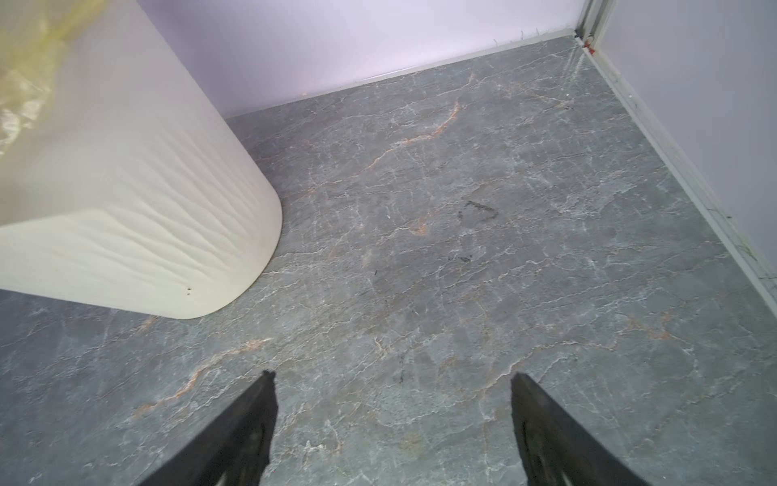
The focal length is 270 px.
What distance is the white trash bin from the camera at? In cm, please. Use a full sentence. The depth of the white trash bin is 18.9 cm.
